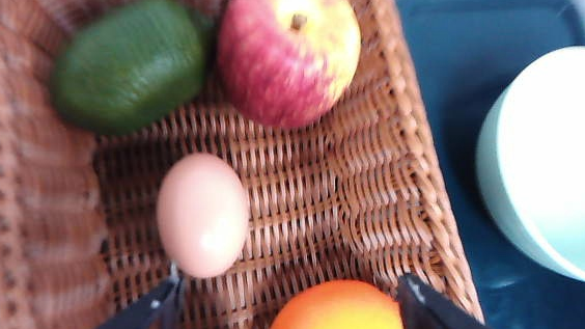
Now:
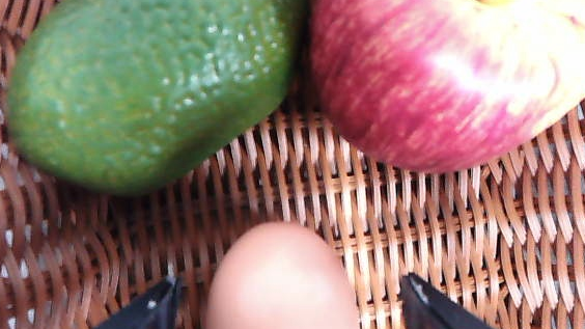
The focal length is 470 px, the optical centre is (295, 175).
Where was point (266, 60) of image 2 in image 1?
[193, 57]
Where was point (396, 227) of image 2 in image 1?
[275, 172]
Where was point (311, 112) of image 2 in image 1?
[221, 104]
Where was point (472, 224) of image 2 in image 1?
[319, 171]
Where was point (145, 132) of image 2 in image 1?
[128, 85]
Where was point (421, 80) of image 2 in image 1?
[265, 60]
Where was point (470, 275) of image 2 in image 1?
[320, 201]
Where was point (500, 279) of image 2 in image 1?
[338, 203]
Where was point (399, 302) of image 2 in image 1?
[278, 217]
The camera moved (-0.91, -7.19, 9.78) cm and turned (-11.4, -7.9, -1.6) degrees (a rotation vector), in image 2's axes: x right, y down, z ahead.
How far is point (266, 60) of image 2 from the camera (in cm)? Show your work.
In image 1: (193, 57)
Lens distortion: small
Without the rotation = (193, 57) rotated by (11.4, 7.9, 1.6) degrees = (259, -48)
Disparity in y = -48 - 60 = -108 px
Pixels from centre = -48 - 175 = -223 px
Depth = (focal length · move down - pixels from centre · move ahead) / disparity = (470 · (-7.19) - (-223) · 9.78) / (-108) = (-3379.3 - (-2180.94)) / (-108) = -1198.36 / (-108) = 11.1 cm
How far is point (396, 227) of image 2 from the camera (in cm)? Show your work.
In image 1: (275, 172)
Lens distortion: small
Without the rotation = (275, 172) rotated by (11.4, 7.9, 1.6) degrees = (342, 77)
Disparity in y = 77 - 227 = -150 px
Pixels from centre = 77 - 175 = -98 px
Depth = (focal length · move down - pixels from centre · move ahead) / disparity = (470 · (-7.19) - (-98) · 9.78) / (-150) = (-3379.3 - (-958.44)) / (-150) = -2420.86 / (-150) = 16.1 cm
